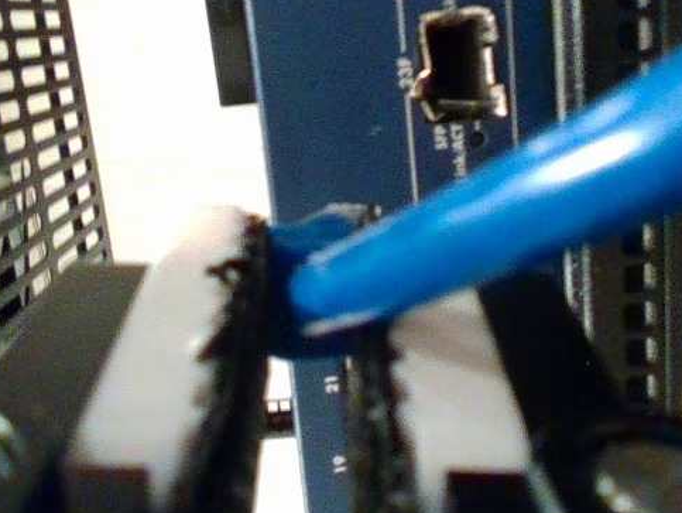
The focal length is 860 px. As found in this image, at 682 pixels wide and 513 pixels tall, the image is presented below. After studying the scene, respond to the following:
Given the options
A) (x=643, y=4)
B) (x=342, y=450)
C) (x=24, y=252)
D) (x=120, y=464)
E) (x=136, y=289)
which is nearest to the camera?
(x=120, y=464)

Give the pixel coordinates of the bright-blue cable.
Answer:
[551, 180]

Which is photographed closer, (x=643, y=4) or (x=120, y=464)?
(x=120, y=464)

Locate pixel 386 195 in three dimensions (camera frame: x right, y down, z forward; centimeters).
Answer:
(0.7, -1.0, 13.5)

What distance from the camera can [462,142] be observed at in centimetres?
13.3

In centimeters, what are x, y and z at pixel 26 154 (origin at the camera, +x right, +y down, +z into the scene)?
(-16.0, -5.2, 43.7)

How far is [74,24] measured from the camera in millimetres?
535

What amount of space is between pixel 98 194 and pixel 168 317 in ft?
1.613

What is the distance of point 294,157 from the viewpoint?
13.4cm

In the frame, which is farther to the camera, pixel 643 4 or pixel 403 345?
pixel 643 4

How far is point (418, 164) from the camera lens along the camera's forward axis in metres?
0.134

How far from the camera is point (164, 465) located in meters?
0.066

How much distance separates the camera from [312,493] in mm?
150

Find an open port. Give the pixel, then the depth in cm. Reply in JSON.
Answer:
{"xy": [455, 67], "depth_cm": 13.0}

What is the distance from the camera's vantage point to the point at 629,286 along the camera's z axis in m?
0.129

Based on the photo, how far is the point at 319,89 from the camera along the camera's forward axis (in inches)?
5.17

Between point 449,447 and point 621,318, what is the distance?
70 millimetres

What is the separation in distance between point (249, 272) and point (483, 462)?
3.6 centimetres

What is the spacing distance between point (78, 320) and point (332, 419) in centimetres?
7.1
